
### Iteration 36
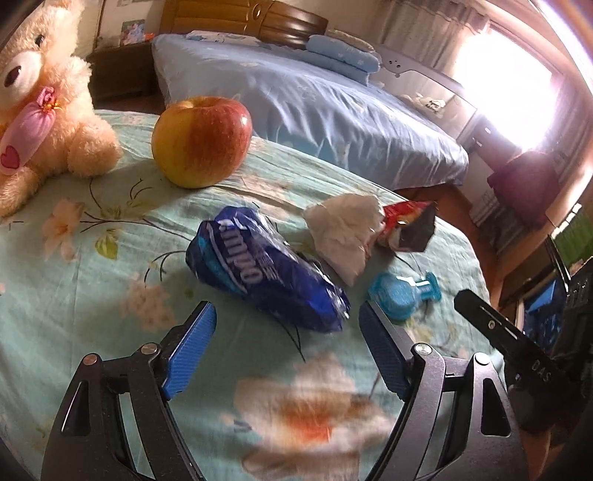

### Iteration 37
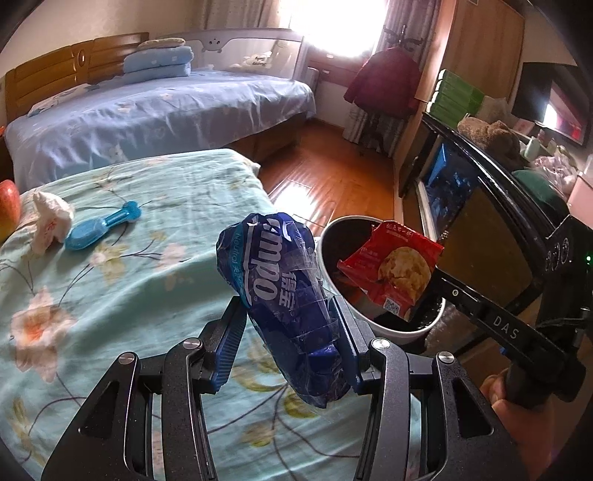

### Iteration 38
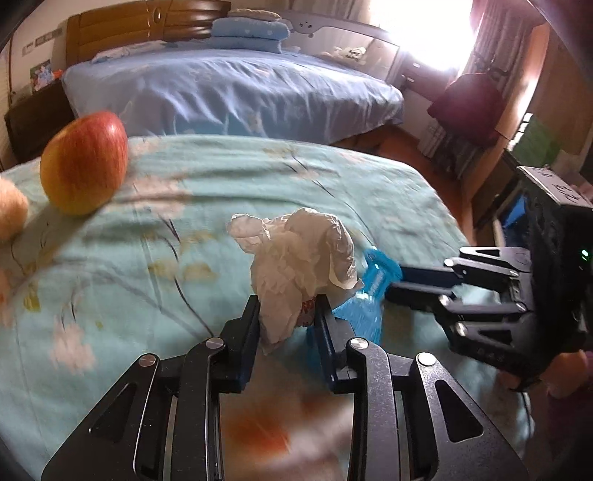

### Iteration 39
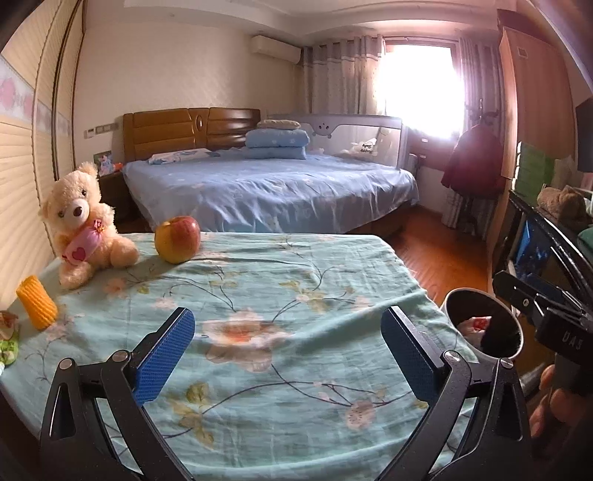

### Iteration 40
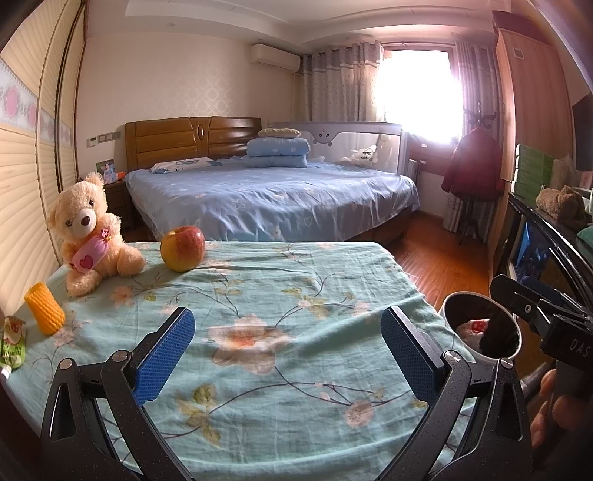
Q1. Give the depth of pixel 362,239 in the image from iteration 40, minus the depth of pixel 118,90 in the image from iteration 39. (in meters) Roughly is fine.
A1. -0.30 m

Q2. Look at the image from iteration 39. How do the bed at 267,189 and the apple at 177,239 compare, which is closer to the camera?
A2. The apple

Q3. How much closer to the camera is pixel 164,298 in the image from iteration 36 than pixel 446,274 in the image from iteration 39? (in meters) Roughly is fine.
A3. 1.10 m

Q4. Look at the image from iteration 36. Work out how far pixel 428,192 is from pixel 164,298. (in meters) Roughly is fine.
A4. 1.38 m

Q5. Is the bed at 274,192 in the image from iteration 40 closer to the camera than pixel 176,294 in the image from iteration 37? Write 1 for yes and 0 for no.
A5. 0

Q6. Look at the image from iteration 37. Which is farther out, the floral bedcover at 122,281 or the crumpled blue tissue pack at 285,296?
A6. The floral bedcover

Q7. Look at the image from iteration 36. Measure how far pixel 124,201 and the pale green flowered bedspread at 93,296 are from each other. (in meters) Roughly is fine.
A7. 0.09 m

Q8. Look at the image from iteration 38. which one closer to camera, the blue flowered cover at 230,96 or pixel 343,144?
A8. The blue flowered cover at 230,96

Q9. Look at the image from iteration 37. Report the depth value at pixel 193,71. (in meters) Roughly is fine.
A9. 1.48 m

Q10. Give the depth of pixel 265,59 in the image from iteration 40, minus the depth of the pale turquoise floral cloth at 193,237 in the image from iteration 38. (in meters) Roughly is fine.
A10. 2.22 m

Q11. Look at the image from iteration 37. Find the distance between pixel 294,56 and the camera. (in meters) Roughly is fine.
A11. 1.35 m

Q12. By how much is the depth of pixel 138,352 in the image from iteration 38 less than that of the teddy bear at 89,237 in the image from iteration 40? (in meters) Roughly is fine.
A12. 0.20 m

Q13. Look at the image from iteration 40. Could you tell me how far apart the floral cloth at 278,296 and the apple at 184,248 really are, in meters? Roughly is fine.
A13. 0.19 m

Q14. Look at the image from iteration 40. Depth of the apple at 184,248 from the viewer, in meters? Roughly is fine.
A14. 0.39 m

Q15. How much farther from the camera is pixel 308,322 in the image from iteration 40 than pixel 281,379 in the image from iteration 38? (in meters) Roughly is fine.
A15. 0.19 m

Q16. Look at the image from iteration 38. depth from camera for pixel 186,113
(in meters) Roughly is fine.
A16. 0.27 m

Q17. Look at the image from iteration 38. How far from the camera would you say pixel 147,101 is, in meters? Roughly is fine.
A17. 0.24 m

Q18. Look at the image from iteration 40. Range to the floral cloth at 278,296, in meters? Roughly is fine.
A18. 0.36 m

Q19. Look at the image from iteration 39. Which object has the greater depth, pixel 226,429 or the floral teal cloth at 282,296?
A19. The floral teal cloth at 282,296

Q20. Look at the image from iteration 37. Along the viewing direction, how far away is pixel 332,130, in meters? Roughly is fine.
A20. 2.33 m

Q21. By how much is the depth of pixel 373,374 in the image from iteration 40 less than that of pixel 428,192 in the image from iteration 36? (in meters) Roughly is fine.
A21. 0.90 m

